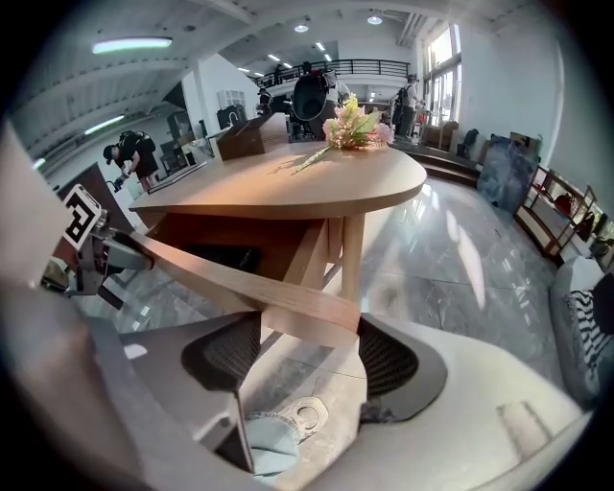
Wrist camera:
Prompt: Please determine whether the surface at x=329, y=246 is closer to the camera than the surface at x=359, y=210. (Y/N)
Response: N

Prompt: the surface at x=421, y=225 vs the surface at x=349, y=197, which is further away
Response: The farther one is the surface at x=421, y=225.

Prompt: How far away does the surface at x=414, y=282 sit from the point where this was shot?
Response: The surface at x=414, y=282 sits about 49.8cm away.

